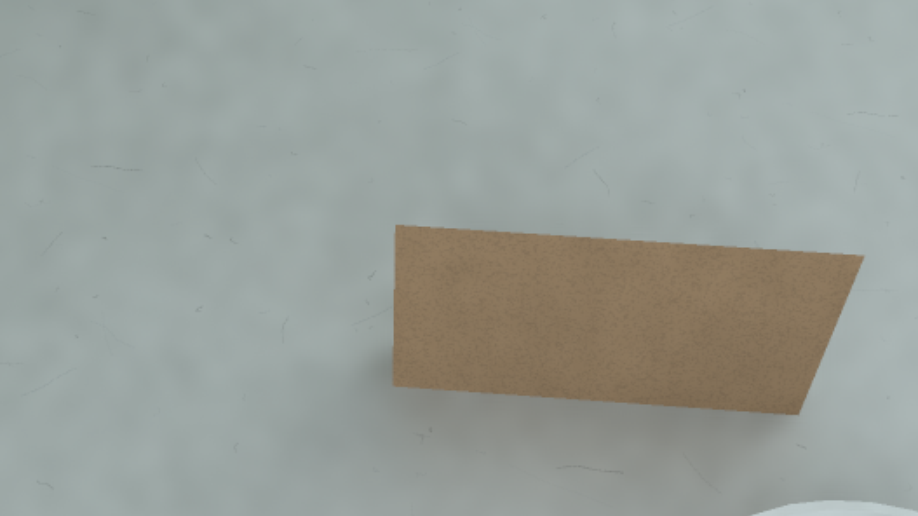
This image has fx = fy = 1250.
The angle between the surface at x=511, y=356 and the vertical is 0°.
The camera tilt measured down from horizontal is 48°.
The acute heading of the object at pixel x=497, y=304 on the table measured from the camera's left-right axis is 3°.
